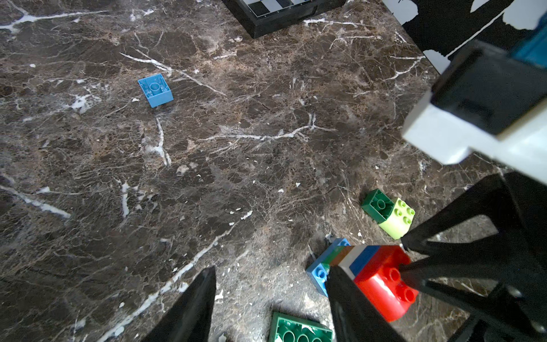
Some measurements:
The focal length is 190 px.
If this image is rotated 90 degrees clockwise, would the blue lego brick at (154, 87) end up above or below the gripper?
Above.
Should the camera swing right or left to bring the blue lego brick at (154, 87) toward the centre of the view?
Left.
